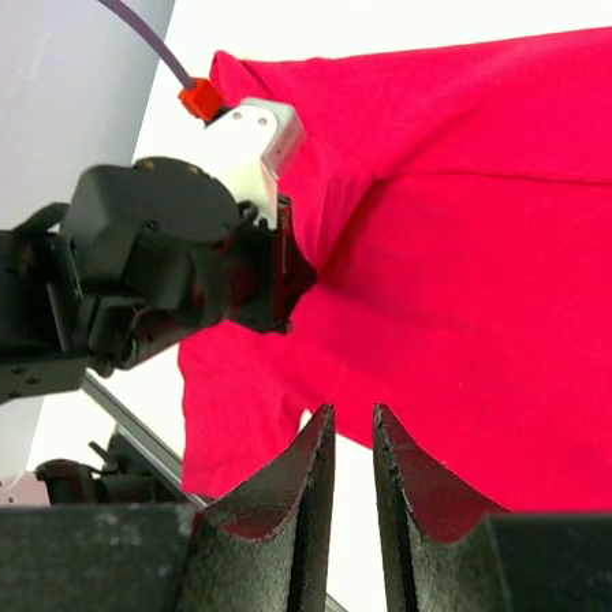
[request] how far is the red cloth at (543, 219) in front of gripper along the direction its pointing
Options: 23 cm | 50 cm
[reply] 23 cm
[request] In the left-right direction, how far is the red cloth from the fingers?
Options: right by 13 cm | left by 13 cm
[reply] right by 13 cm
